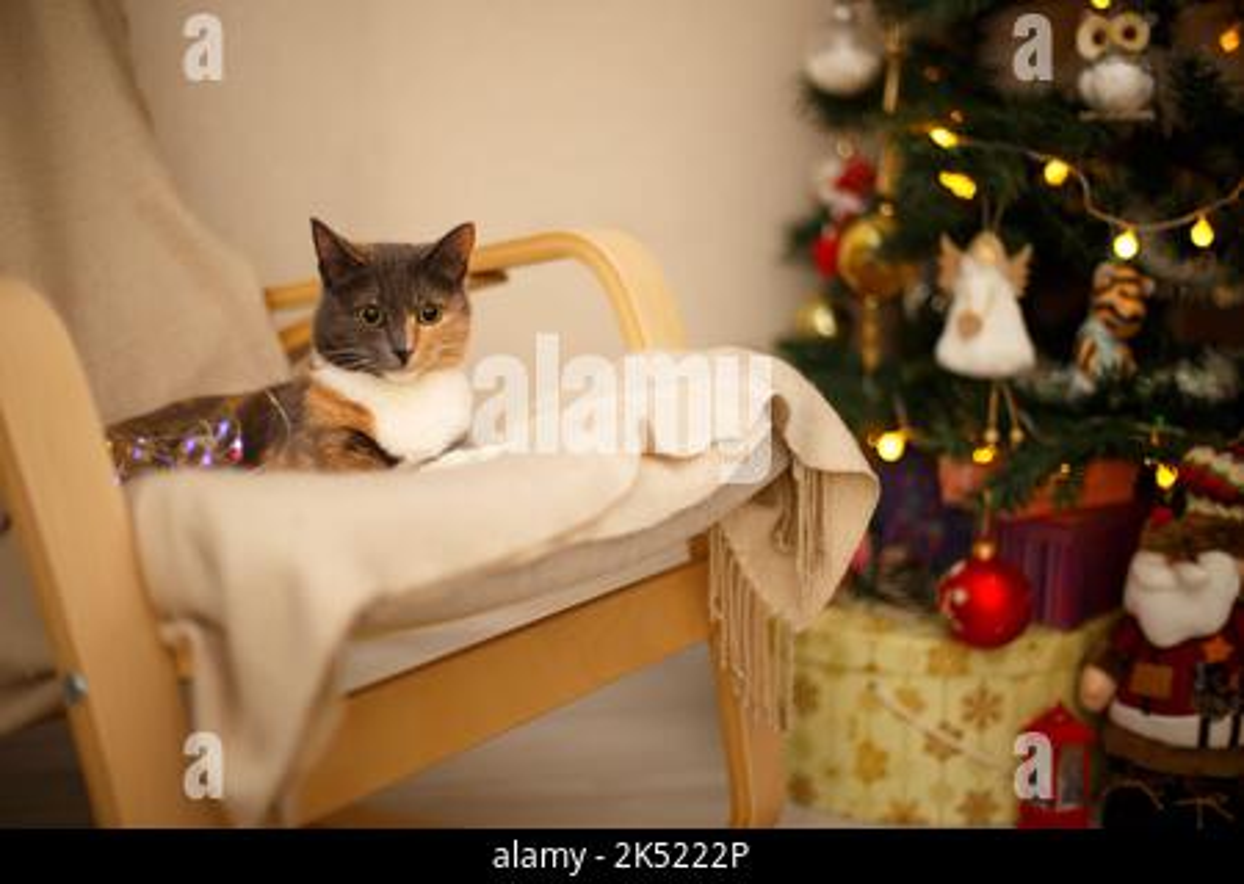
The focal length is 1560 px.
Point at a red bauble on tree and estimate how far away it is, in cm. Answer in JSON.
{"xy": [985, 598], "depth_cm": 172.6}
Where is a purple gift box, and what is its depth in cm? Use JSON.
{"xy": [1073, 559], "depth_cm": 181.9}
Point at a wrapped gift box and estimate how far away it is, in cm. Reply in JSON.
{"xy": [919, 716], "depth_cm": 178.1}
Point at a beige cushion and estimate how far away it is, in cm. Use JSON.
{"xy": [554, 587], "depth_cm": 128.4}
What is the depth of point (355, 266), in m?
1.440
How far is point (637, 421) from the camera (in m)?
1.339
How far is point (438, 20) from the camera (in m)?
1.944
